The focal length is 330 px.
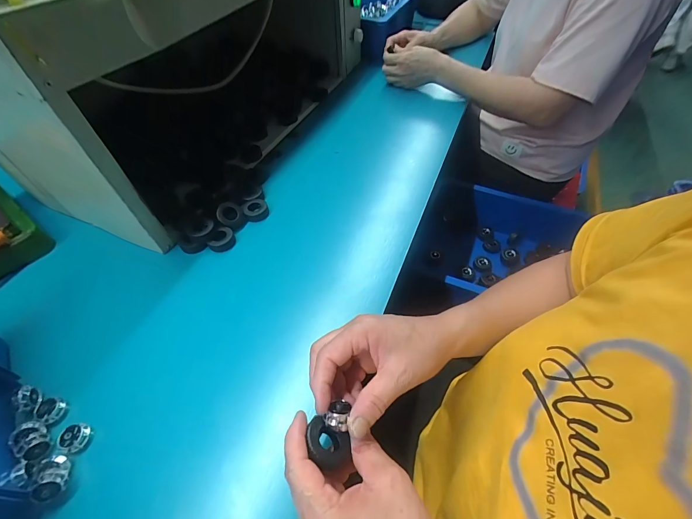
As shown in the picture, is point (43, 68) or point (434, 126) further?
point (434, 126)

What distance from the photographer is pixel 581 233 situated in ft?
1.099

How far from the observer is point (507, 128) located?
0.757 m

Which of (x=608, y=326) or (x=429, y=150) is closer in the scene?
(x=608, y=326)

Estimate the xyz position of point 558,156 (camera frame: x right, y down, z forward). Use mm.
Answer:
(482, -234, 747)

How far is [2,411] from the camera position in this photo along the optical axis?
340 mm

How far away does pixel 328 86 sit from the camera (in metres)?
0.768

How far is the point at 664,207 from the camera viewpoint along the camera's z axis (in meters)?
0.277

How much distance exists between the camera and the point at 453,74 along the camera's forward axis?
2.378ft

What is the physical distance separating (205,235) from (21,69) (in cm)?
23.4

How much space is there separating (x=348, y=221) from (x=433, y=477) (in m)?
0.566

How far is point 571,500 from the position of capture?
17.0cm

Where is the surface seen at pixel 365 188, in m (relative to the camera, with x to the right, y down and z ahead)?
(0.045, -0.168, 0.782)

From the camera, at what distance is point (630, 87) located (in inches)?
26.86

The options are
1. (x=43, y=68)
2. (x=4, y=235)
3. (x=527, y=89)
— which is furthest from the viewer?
(x=527, y=89)

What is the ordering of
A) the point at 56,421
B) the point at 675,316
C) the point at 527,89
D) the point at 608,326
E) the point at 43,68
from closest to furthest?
the point at 675,316, the point at 608,326, the point at 43,68, the point at 56,421, the point at 527,89

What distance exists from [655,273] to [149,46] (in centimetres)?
52.1

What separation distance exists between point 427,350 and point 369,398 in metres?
0.060

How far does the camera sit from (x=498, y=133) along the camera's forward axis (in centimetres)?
78.6

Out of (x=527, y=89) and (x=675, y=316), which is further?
(x=527, y=89)

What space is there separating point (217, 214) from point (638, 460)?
48.6 cm

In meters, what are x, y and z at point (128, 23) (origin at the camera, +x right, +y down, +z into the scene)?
(-0.236, -0.257, 0.360)

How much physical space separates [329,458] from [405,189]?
2.139 feet
